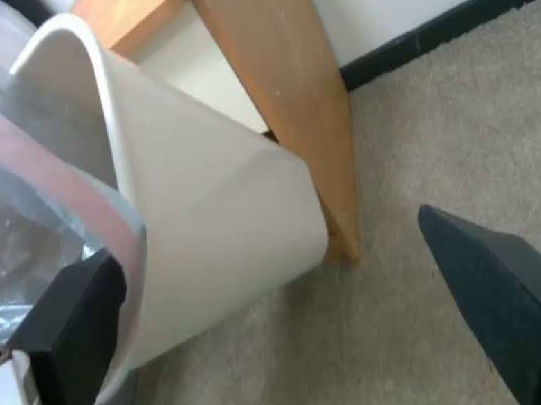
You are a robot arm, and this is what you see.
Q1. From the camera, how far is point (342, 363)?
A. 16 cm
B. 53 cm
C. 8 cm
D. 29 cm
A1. B.

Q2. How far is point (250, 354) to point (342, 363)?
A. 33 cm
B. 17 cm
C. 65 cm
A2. B.

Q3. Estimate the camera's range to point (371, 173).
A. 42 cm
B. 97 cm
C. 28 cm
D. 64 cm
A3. D.

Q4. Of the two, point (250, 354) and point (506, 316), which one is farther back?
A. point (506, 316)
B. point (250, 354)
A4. B.

